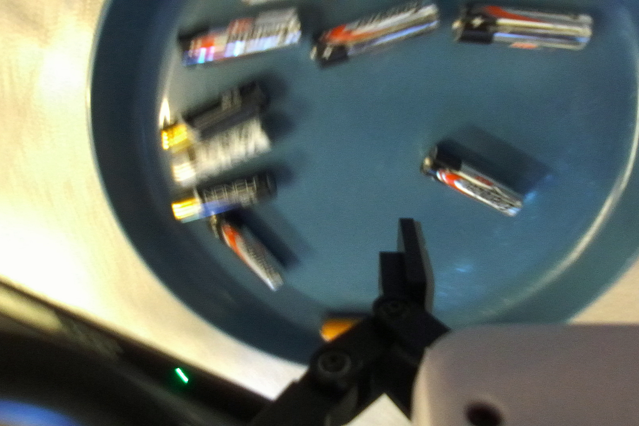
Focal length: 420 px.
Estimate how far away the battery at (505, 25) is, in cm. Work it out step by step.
Actual size ~ 5.2 cm
Edge pixels: (454, 21), (591, 34)
Size in pixels = sqrt((591 - 454)**2 + (34 - 21)**2) = 138 px
Distance = focal length * actual size / size in pixels = 420 * 5.2 / 138 = 15.8 cm
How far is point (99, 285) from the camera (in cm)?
24.7
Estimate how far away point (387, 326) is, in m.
0.099
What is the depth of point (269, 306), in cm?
24.4
